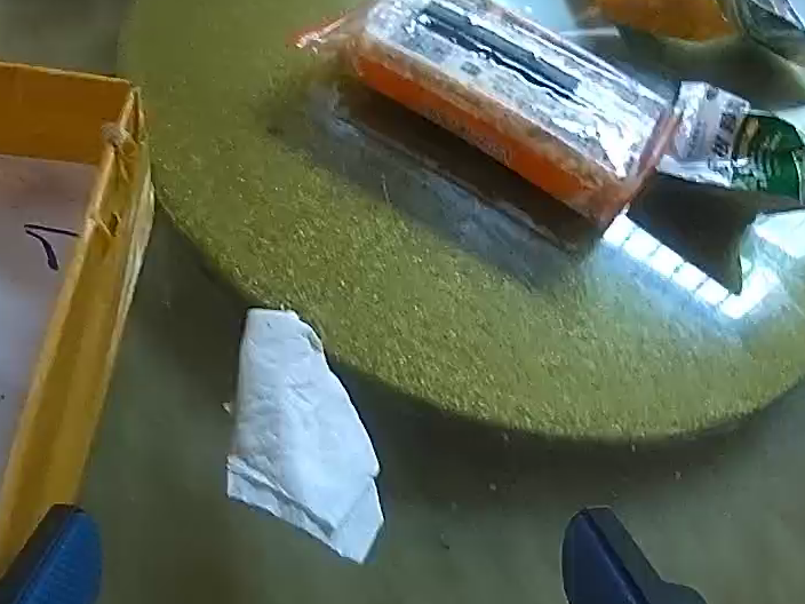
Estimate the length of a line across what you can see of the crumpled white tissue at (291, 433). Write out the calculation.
Actual size ≈ 3.2 cm
Edges: (233, 427), (371, 442)
Apparent size = √((371 - 233)² + (442 - 427)²) = 139 px
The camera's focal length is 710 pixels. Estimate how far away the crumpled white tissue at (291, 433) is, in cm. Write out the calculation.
Distance from the camera = focal length × actual size / apparent size = 710 × 3.2 / 139 = 16.3 cm
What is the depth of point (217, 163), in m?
0.218
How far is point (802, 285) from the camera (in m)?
0.229
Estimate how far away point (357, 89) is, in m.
0.238
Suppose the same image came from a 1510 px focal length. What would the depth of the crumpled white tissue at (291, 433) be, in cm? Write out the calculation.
Distance from the camera = focal length × actual size / apparent size = 1510 × 3.2 / 139 = 34.8 cm
